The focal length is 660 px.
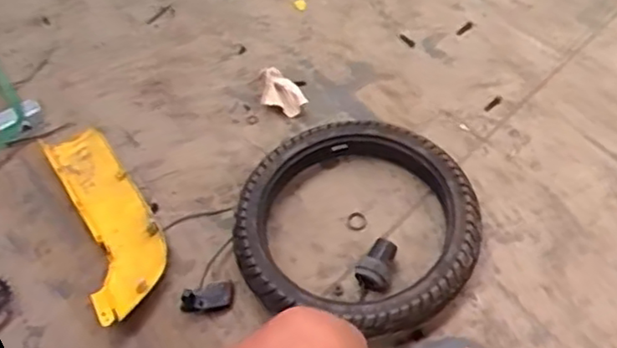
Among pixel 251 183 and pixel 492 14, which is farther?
pixel 492 14

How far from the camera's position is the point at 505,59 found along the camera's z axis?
1.199 metres

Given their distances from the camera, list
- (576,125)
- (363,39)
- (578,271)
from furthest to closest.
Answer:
1. (363,39)
2. (576,125)
3. (578,271)

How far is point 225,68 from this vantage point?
3.977 ft

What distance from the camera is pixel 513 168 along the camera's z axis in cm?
108.6

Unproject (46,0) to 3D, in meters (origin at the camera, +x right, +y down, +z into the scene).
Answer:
(-0.524, -0.347, 1.321)

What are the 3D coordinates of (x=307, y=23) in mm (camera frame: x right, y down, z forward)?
(-2, -288, 1260)

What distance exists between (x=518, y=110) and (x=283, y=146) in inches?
16.59

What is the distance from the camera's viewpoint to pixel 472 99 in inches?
45.81

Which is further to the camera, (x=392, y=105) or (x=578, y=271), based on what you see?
(x=392, y=105)

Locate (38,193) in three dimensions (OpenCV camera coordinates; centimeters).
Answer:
(-44.5, 3.2, 109.0)

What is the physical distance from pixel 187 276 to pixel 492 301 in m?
0.456

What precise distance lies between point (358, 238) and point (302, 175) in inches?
5.51

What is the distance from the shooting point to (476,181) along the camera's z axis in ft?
3.511

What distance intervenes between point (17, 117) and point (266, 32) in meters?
0.473

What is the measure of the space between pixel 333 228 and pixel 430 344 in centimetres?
23.6

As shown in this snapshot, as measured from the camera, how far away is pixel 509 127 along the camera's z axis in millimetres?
1128

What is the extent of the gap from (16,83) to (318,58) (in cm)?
55.6

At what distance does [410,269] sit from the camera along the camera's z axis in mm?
1011

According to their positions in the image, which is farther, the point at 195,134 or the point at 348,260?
the point at 195,134

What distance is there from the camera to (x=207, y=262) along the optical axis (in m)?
1.006

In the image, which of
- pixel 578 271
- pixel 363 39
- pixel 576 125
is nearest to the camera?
pixel 578 271

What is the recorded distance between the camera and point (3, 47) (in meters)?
1.237
